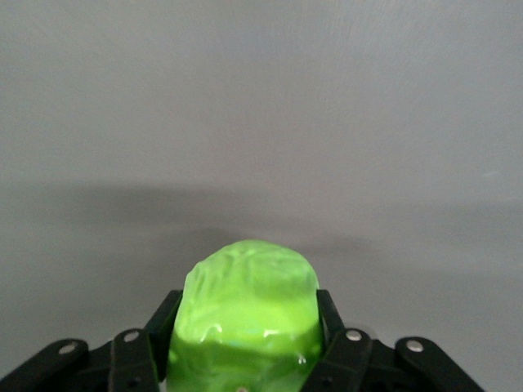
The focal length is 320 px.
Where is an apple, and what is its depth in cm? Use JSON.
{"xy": [249, 314], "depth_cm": 11.8}
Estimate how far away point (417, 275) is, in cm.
25.9
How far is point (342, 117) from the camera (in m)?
0.227
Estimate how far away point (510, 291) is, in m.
0.262
